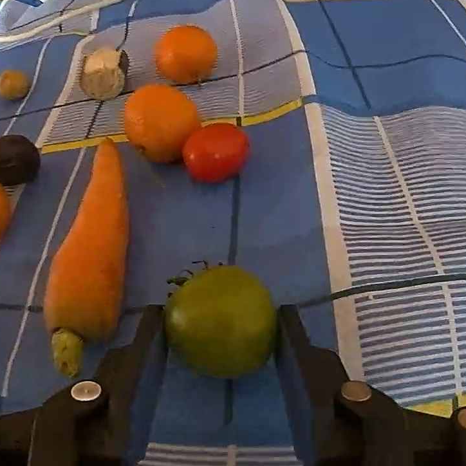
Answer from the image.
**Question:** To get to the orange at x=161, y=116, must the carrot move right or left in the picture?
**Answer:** right

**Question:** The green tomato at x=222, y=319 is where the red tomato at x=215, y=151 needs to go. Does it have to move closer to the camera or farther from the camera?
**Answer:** closer

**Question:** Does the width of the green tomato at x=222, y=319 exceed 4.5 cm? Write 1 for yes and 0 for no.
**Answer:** 0

